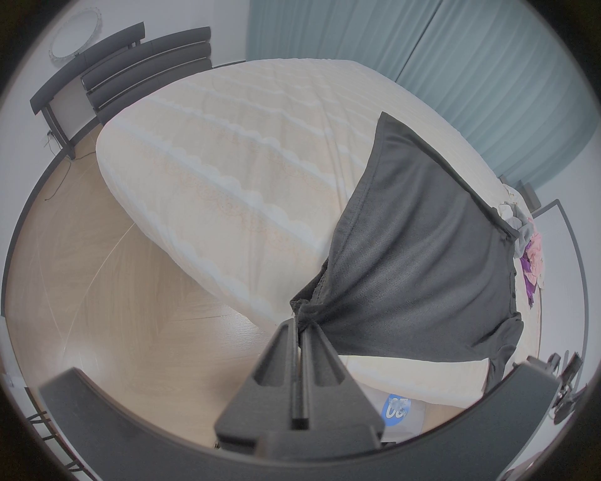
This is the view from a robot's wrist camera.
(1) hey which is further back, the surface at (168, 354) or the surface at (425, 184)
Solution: the surface at (168, 354)
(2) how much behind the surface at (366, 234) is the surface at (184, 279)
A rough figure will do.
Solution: 340 millimetres
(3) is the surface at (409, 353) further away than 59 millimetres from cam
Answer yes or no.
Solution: yes
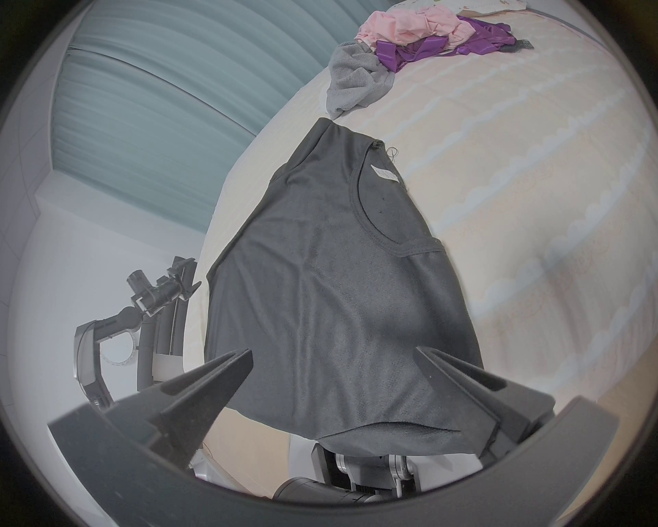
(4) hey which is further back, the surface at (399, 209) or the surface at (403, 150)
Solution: the surface at (403, 150)
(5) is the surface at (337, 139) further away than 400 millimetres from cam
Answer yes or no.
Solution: no
